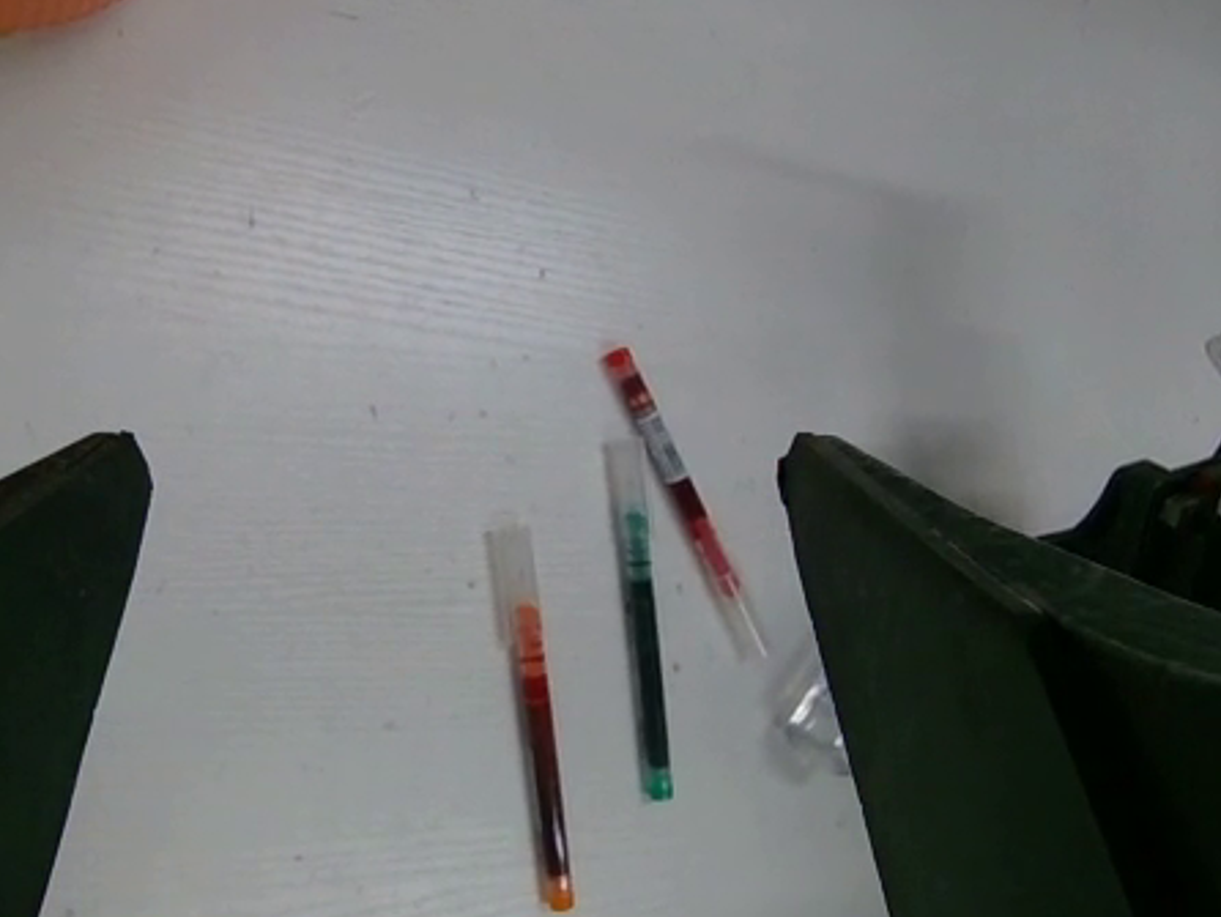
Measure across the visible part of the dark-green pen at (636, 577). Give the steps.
Real span ≈ 14.0 cm
Endpoints: (621, 442), (661, 801)
Apparent span = sqrt((661 - 621)^2 + (801 - 442)^2) = 361 px
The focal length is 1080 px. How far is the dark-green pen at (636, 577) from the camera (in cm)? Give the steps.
Depth = focal length * real span / apparent span = 1080 * 14.0 / 361 = 41.9 cm
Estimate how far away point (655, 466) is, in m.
0.438
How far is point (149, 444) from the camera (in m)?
0.351
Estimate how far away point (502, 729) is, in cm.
39.5
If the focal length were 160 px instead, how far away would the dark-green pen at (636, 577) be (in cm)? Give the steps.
Depth = focal length * real span / apparent span = 160 * 14.0 / 361 = 6.2 cm
